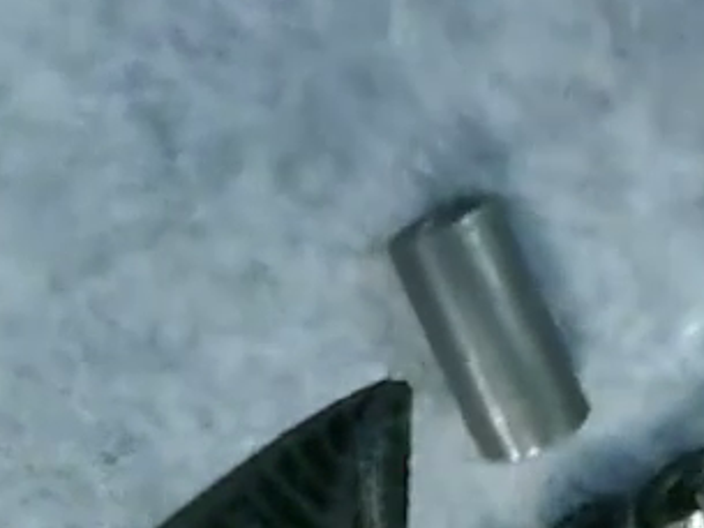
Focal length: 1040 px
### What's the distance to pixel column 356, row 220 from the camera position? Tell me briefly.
In camera coordinates, pixel column 356, row 220 has a depth of 6.1 inches.

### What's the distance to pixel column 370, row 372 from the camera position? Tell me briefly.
In camera coordinates, pixel column 370, row 372 has a depth of 6.3 inches.

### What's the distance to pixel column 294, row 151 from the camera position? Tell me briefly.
In camera coordinates, pixel column 294, row 151 has a depth of 6.0 inches.

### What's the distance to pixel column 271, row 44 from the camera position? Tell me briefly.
In camera coordinates, pixel column 271, row 44 has a depth of 5.9 inches.

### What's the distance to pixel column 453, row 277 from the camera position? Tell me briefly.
In camera coordinates, pixel column 453, row 277 has a depth of 5.6 inches.

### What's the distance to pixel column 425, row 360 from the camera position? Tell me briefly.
In camera coordinates, pixel column 425, row 360 has a depth of 6.2 inches.

